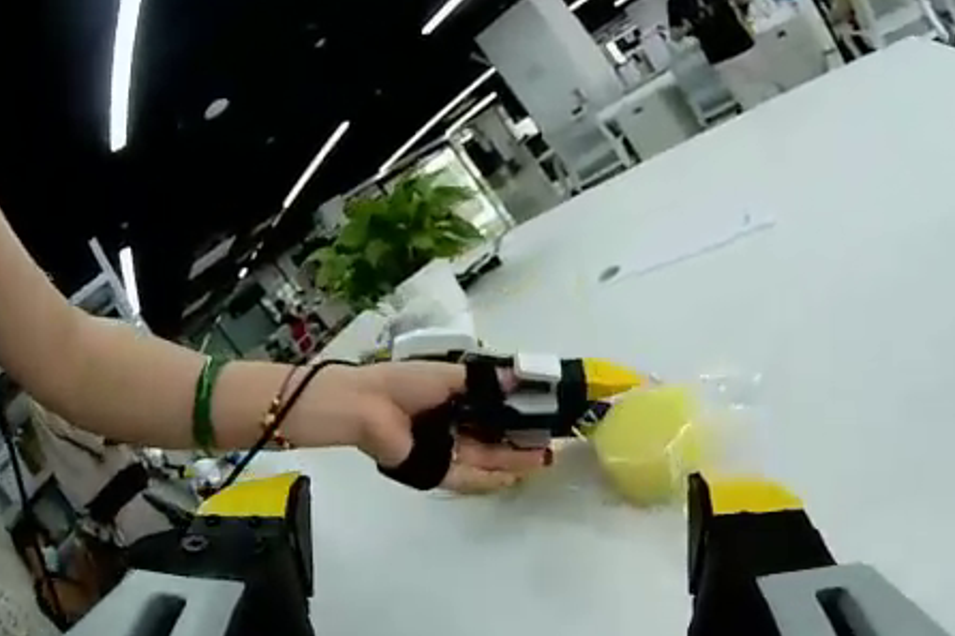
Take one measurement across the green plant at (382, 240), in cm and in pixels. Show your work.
Physical size ≈ 38.6 cm
Opposite edges: (315, 280), (467, 191)
Size in pixels = √((467 − 315)² + (280 − 191)²) = 176 px
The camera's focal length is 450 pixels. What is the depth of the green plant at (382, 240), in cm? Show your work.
Distance from the camera = focal length × physical size ÷ size in pixels = 450 × 38.6 ÷ 176 = 98.7 cm
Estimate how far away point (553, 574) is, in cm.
25.0
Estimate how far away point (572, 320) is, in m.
0.582
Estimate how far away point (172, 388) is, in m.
0.242
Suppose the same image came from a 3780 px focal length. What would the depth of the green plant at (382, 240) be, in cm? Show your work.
Distance from the camera = focal length × physical size ÷ size in pixels = 3780 × 38.6 ÷ 176 = 829.0 cm
